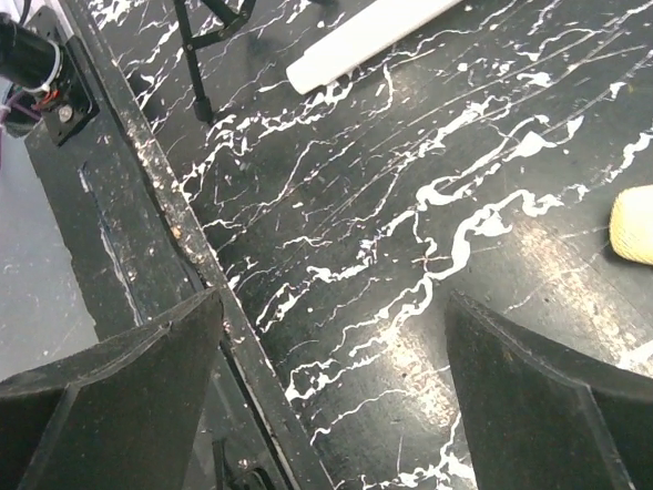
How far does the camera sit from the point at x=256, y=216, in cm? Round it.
38

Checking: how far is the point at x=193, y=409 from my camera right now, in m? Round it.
0.12

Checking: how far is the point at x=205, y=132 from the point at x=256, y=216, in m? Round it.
0.11

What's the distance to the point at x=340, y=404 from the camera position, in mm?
321

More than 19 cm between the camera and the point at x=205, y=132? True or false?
True

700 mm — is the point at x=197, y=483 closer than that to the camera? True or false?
True

